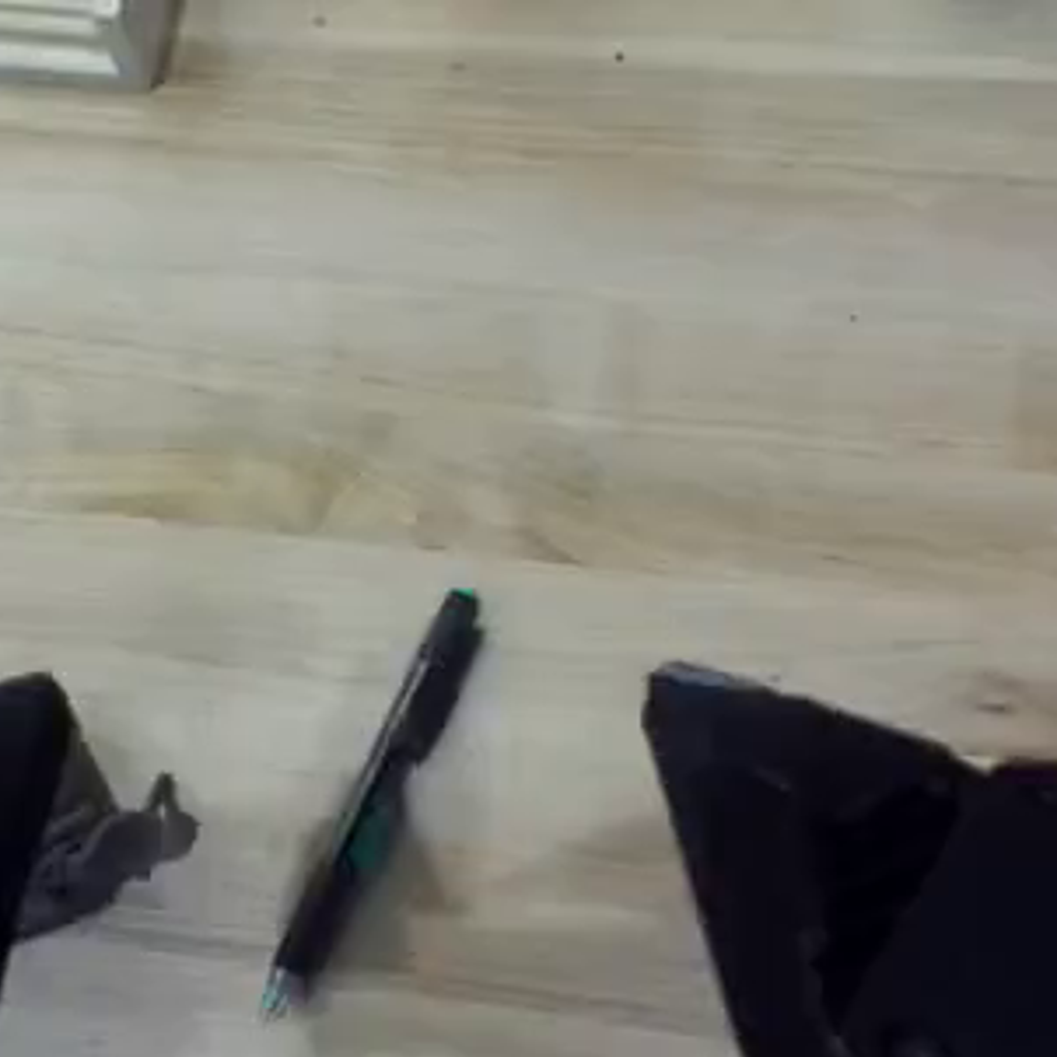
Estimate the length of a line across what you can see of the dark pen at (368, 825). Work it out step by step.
Physical size ≈ 14.0 cm
Opposite edges: (276, 1017), (478, 601)
Size in pixels = √((478 - 276)² + (1017 - 601)²) = 462 px
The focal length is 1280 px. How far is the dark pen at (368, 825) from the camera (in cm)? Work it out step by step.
Depth = focal length · physical size / size in pixels = 1280 · 14.0 / 462 = 38.8 cm
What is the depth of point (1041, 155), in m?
0.418
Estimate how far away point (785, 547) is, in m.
0.400
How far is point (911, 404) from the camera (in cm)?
40.5
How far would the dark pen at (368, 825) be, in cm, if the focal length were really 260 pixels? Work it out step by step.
Depth = focal length · physical size / size in pixels = 260 · 14.0 / 462 = 7.9 cm
